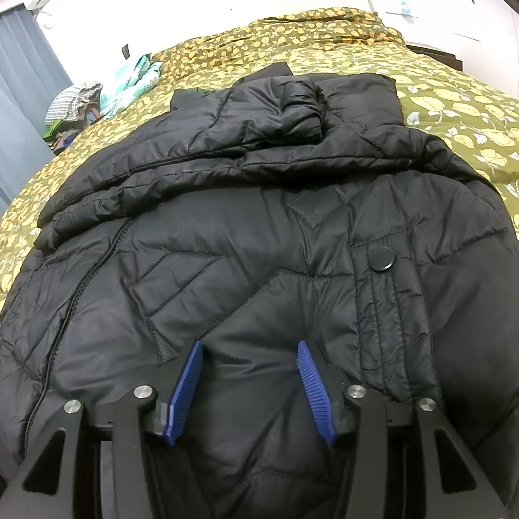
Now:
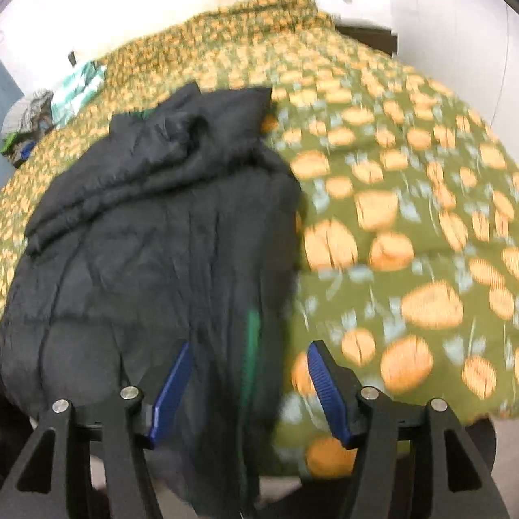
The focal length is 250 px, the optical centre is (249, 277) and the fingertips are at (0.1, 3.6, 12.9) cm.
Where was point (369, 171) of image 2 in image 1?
out of view
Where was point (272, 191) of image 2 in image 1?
[492, 207]
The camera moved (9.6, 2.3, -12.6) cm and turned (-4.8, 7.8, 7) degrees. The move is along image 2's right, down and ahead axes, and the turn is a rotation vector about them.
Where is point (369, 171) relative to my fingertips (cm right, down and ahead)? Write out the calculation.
Same point in image 1: out of view, so can't triangulate
Depth ~ 25.0 cm
Right of the camera ~ 14.1 cm
Down from the camera ~ -12.4 cm
Offset = (right, down, depth) - fingertips = (14.1, -12.4, 25.0) - (0.1, 3.6, 12.9) = (14.0, -16.0, 12.1) cm
Would the fingertips close on that exact spot? no
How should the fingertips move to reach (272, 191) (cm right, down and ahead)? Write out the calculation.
Same point in image 1: (492, 207)
Lens distortion: too large to triangulate
Depth ~ 22.3 cm
Right of the camera ~ 2.2 cm
Down from the camera ~ -8.0 cm
Offset = (right, down, depth) - fingertips = (2.2, -8.0, 22.3) - (0.1, 3.6, 12.9) = (2.1, -11.6, 9.4) cm
Would the fingertips close on that exact spot? no
